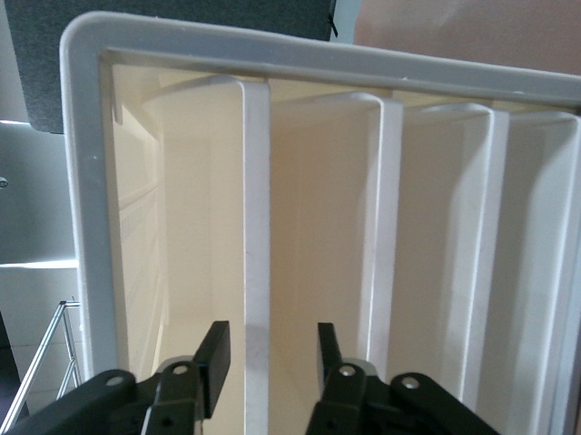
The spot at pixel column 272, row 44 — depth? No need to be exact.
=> Its depth is about 14 centimeters.
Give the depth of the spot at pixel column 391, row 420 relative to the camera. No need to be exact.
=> Depth: 10 centimeters.
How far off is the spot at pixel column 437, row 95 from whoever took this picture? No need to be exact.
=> Looks like 18 centimeters.
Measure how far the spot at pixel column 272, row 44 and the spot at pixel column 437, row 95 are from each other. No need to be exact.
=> Approximately 9 centimeters.
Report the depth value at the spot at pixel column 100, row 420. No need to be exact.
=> Roughly 10 centimeters.
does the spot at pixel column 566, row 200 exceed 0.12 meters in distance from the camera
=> Yes.
